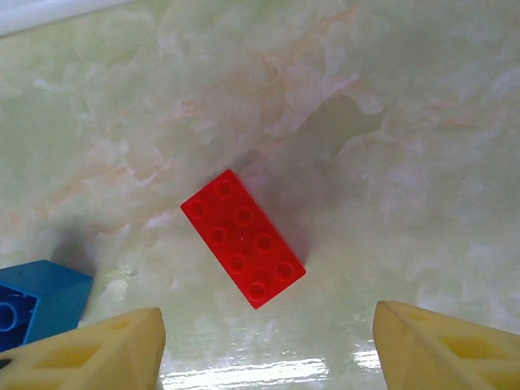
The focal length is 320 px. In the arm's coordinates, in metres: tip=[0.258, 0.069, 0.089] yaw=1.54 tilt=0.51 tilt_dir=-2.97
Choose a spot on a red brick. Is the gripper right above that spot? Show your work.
Red brick: pixel (242, 238)
Going straight down, the gripper lands at: (281, 279)
Gap right in the picture ≈ -0.018 m
Gap up in the picture ≈ 0.019 m
Picture right, in the arm's axes = (cos(yaw), sin(yaw)) = (cos(1.54), sin(1.54)) = (0.031, 1.000)
Picture up, in the arm's axes = (-sin(yaw), cos(yaw)) = (-1.000, 0.031)
Move = gap right × picture right + gap up × picture up = -0.018 × (0.031, 1.000) + 0.019 × (-1.000, 0.031) = (-0.020, -0.017) m
Goal = tip + move = (0.258, 0.069) + (-0.020, -0.017) = (0.238, 0.052) m
Length of the move = √((-0.020)² + (-0.017)²) = 0.026 m
Lined up (within 0.02 m)? 0.026 ≥ 0.02, so no
